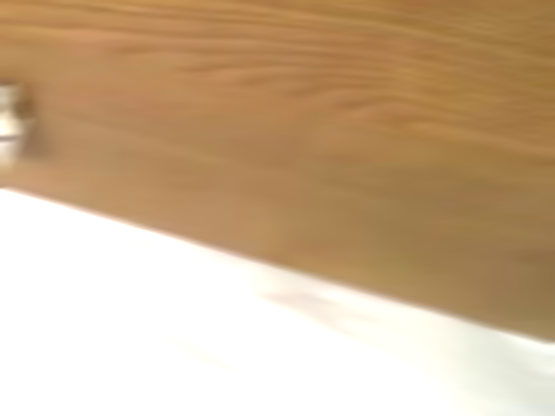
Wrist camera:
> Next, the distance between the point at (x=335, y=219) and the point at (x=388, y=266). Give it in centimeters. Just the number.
8.4
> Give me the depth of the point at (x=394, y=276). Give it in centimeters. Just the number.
60.5
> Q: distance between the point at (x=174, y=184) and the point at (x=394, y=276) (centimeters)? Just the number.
21.3
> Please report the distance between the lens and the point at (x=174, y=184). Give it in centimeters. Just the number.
54.6
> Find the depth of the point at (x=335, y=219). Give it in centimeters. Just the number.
53.7
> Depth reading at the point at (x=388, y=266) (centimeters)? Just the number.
59.0
